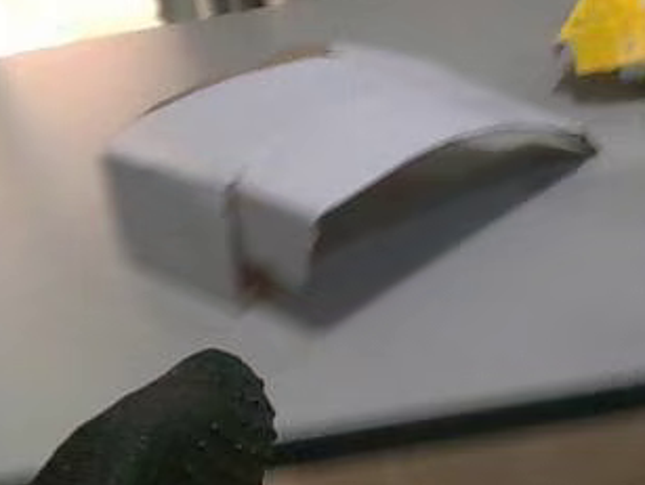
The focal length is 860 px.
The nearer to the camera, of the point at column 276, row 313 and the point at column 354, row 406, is the point at column 354, row 406.
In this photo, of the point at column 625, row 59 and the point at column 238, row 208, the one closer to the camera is the point at column 238, row 208.
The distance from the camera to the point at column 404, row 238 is 41.1 centimeters.
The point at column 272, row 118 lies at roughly 41.2 centimeters from the camera.
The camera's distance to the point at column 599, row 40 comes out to 46.6 centimeters.
